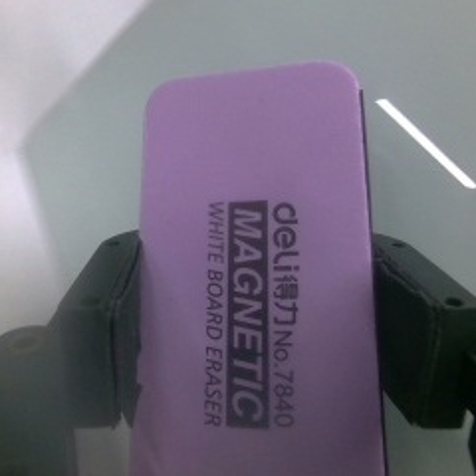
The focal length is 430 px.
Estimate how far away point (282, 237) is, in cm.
8.1
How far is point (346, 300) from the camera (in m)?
0.076
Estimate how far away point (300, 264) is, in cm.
7.9
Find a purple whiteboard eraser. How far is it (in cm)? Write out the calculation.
Location: (260, 403)
Edges: (141, 268), (371, 268)
Size in pixels = 371 - 141 = 230 px
True size ≈ 4.3 cm
Distance = focal length × true size / size in pixels = 430 × 4.3 / 230 = 8.0 cm
